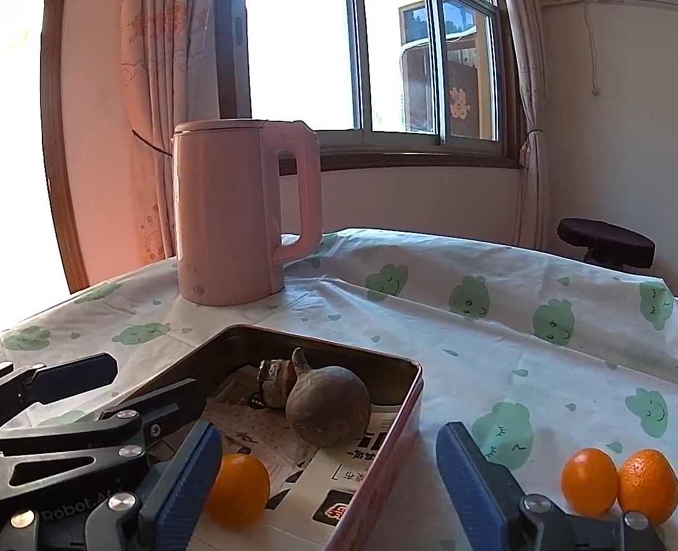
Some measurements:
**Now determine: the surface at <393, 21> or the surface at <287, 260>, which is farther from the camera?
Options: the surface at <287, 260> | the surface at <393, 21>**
the surface at <393, 21>

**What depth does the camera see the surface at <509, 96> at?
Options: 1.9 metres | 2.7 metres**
1.9 metres

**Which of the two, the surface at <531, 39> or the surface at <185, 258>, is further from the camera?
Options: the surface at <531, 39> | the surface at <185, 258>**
the surface at <531, 39>

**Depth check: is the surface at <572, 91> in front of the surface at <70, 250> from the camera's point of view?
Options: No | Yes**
No

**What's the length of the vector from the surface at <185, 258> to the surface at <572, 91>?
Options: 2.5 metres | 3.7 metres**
2.5 metres

